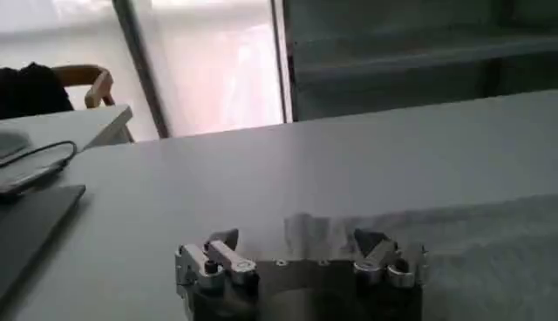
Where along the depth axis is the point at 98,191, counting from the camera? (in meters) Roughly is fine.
0.32 meters

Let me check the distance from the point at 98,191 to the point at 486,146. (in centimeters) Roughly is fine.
43 centimeters

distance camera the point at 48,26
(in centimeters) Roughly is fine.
136 centimeters

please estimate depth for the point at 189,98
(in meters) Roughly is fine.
1.54 meters

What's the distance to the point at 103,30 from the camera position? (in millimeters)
1380 millimeters

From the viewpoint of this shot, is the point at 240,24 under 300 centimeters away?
yes

